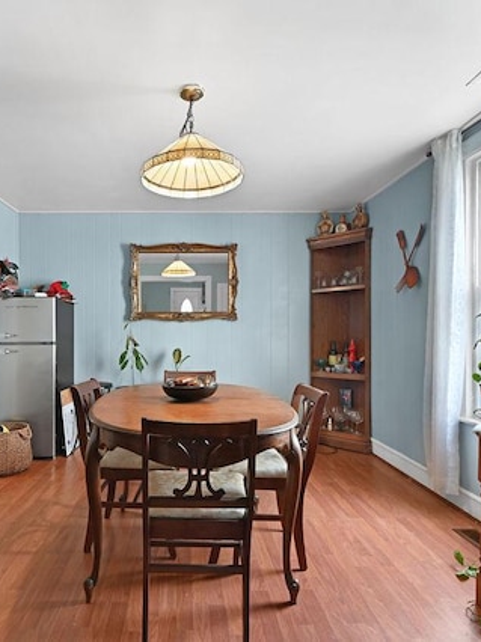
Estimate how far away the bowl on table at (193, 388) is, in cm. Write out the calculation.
Edges: (162, 386), (217, 386)
True size ≈ 30.2 cm
Size in the image = 217 − 162 = 55 px
Focal length ≈ 420 px
Distance from the camera = focal length × true size ÷ size in the image = 420 × 30.2 ÷ 55 = 230.6 cm
